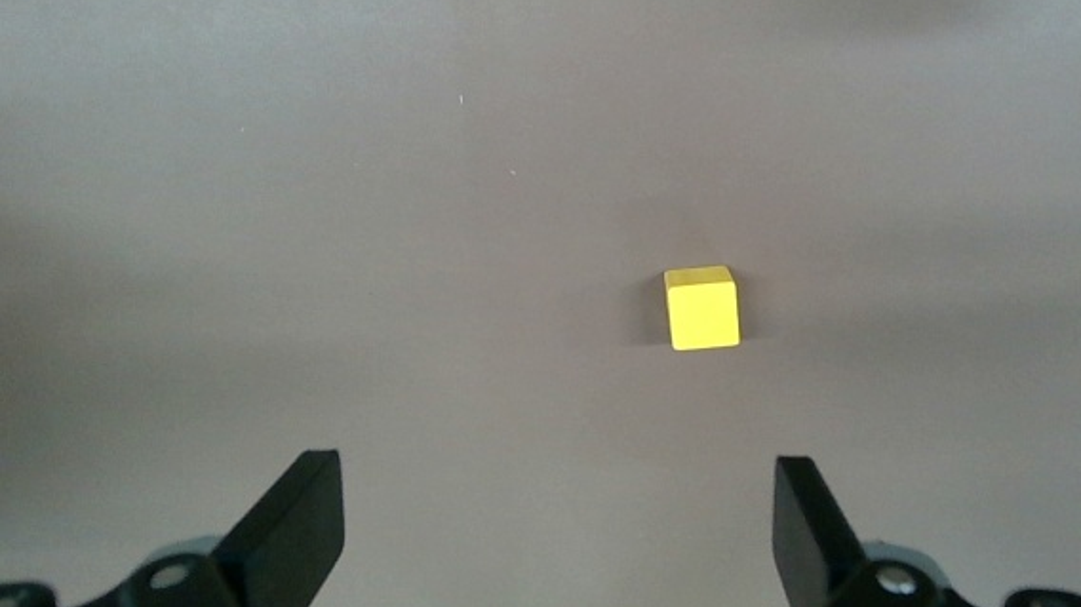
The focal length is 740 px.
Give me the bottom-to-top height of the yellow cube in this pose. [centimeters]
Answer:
It's 5.1 centimetres tall.
